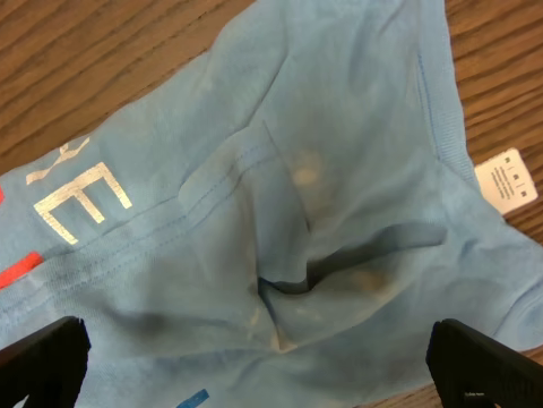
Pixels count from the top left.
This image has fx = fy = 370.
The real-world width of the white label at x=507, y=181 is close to 23 mm.
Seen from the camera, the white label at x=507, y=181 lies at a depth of 170 mm.
